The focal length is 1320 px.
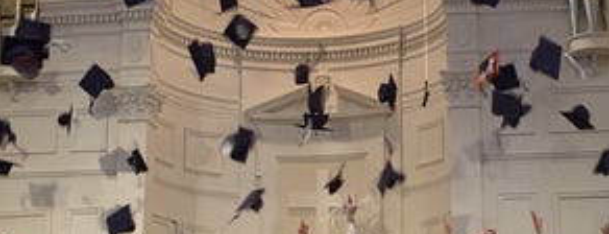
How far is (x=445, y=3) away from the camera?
9.70m

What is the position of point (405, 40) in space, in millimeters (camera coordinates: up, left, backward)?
(608, -809, -10494)

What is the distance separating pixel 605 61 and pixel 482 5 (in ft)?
3.19

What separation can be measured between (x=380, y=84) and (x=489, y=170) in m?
1.50

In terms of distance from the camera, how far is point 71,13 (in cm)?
1020

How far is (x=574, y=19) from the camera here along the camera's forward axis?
30.4 feet

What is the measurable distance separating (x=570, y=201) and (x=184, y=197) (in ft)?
9.77

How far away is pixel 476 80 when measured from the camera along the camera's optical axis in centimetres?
943

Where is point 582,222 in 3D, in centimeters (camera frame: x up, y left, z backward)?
(-74, -196, -918)

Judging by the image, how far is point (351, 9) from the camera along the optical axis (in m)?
11.0

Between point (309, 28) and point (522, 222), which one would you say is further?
point (309, 28)

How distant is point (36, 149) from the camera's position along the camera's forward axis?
1005 cm

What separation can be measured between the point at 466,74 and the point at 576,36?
2.75ft

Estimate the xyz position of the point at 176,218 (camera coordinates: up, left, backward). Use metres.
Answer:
(-0.77, 0.98, -10.08)

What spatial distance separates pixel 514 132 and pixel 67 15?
3535mm

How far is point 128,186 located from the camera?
976 cm

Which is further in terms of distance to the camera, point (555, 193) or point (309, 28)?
point (309, 28)

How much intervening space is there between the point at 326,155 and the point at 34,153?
90.2 inches

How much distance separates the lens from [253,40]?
10788 millimetres

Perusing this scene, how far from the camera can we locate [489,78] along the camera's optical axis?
9.20 metres
